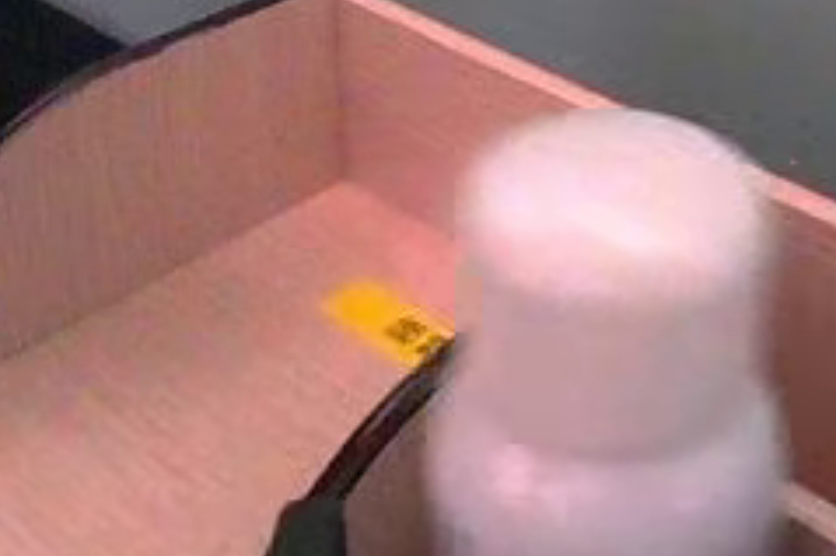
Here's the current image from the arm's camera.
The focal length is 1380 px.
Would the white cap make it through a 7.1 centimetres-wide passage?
Yes.
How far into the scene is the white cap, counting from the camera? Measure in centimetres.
~14.5 centimetres.
